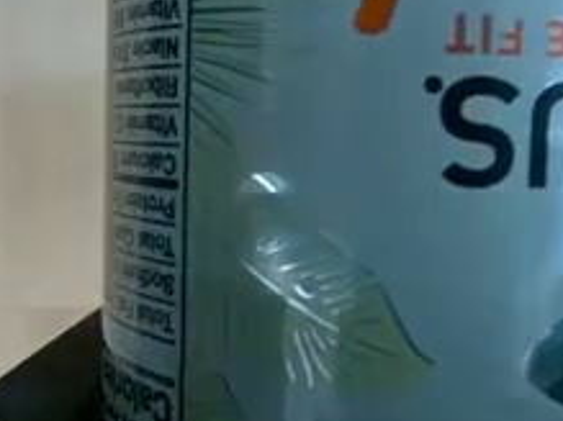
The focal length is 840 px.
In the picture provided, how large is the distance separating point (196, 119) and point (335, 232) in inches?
0.56

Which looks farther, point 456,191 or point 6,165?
point 6,165

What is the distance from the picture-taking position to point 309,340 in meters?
0.062

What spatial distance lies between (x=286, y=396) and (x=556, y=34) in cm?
3.3

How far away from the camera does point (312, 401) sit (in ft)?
0.204

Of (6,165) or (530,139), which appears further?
(6,165)

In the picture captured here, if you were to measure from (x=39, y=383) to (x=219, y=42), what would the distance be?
1.48 inches

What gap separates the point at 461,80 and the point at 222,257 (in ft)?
0.073

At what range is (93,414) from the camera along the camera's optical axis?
7.8 cm

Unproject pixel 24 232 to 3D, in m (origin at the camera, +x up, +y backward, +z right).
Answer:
(-0.005, -0.204, -0.062)

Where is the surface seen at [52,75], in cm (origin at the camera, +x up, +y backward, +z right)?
(3.2, -19.7, -5.3)

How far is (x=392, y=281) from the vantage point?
6.0cm

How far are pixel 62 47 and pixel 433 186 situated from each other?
15.3cm

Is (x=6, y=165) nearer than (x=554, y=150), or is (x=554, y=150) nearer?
(x=554, y=150)

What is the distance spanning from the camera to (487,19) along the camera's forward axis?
0.193 feet

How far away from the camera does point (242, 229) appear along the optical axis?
0.208ft

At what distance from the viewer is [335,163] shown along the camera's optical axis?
0.199 feet

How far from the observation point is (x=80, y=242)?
0.675 feet

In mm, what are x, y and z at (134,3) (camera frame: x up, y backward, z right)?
(17, -71, -12)

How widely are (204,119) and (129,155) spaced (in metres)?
0.010

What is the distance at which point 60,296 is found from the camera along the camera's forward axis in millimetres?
208
